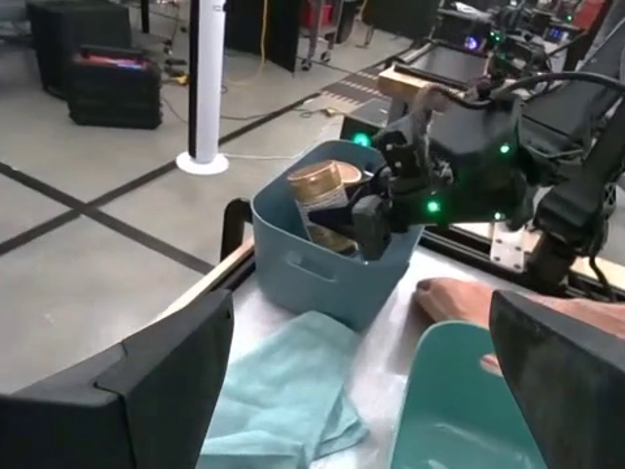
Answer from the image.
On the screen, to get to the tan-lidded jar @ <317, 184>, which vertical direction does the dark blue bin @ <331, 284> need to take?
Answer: up
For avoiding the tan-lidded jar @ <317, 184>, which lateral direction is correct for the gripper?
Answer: right
